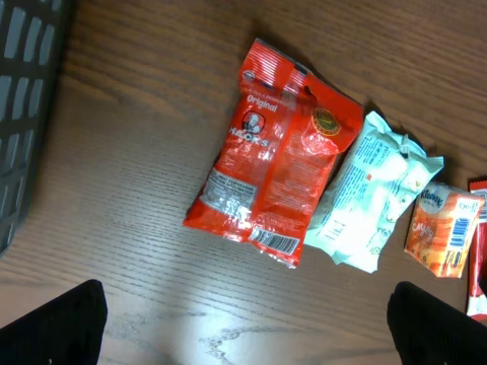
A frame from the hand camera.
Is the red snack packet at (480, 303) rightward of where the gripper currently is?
Yes
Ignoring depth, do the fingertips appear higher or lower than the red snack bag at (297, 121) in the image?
The fingertips are lower in the image.
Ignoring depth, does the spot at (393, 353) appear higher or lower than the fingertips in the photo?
In the photo, the spot at (393, 353) appears lower than the fingertips.
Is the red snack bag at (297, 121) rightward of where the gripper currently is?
Yes
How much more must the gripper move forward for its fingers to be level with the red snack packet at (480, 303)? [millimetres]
177 millimetres from the fingertips.
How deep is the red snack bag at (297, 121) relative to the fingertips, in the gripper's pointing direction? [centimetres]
I'd say 18.2 centimetres.
